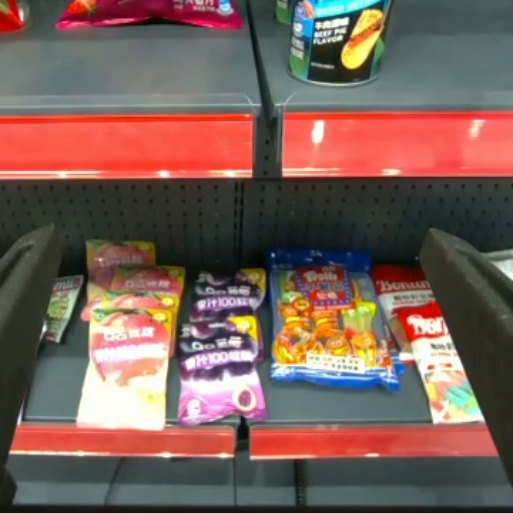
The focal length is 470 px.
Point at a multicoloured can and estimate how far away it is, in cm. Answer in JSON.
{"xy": [338, 42], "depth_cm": 30.2}
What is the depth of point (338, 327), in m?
0.645
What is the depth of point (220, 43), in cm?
38.9
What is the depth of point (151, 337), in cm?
63.4
